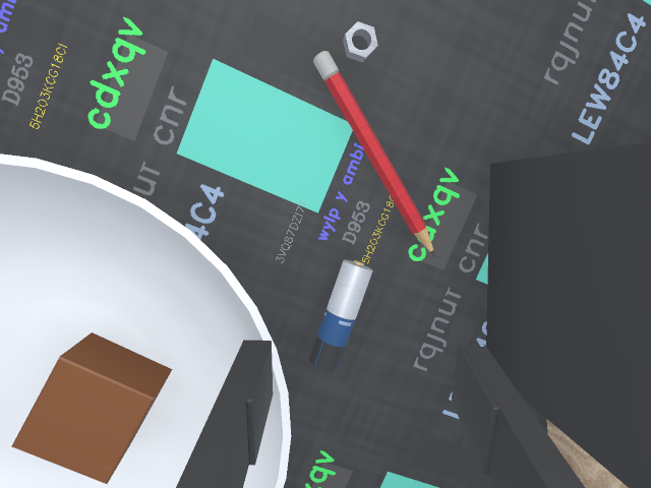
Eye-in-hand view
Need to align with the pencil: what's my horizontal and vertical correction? Shift 0.7 cm right and 7.0 cm up.
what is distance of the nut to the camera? The nut sits about 16.7 cm away.
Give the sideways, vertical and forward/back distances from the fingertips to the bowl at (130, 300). You'd move 9.9 cm left, 0.5 cm up and 4.2 cm forward.
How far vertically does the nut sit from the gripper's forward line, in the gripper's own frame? Go 11.7 cm up.
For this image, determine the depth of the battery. 17.2 cm or so.
